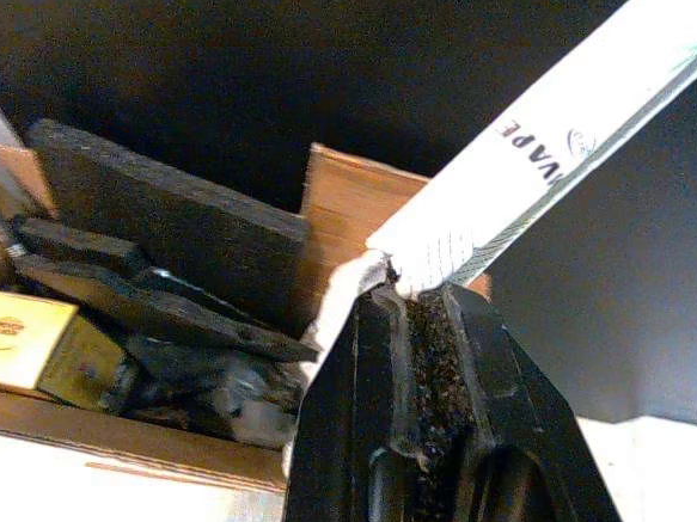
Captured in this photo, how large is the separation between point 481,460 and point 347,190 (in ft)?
0.824

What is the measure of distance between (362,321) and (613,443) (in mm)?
780

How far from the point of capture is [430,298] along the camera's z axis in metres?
0.086

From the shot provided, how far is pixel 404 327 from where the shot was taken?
0.078 meters

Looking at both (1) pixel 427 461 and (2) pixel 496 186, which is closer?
(1) pixel 427 461

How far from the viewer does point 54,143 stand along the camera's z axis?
1.115ft

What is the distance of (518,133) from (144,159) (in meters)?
0.326

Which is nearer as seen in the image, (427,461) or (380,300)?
(427,461)

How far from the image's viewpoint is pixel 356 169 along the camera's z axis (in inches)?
11.07

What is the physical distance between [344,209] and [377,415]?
0.860 feet

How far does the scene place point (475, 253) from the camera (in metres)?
0.091

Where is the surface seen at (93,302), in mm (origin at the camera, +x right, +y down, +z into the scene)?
(-213, 35, 408)

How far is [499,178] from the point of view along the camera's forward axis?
0.293ft

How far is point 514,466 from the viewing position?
0.196 ft

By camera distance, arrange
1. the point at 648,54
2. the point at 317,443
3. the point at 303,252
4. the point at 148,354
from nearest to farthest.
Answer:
the point at 317,443
the point at 648,54
the point at 303,252
the point at 148,354

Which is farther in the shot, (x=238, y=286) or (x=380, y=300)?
(x=238, y=286)

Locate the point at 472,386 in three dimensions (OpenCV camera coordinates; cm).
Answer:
(1.7, 1.7, 6.5)

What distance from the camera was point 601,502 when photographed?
0.055 metres

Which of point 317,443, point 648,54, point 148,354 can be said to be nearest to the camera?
point 317,443

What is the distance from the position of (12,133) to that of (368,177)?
310 mm

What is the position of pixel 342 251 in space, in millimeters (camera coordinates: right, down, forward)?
(-5, -7, 362)

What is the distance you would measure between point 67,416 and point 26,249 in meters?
0.158

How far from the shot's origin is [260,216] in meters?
0.353
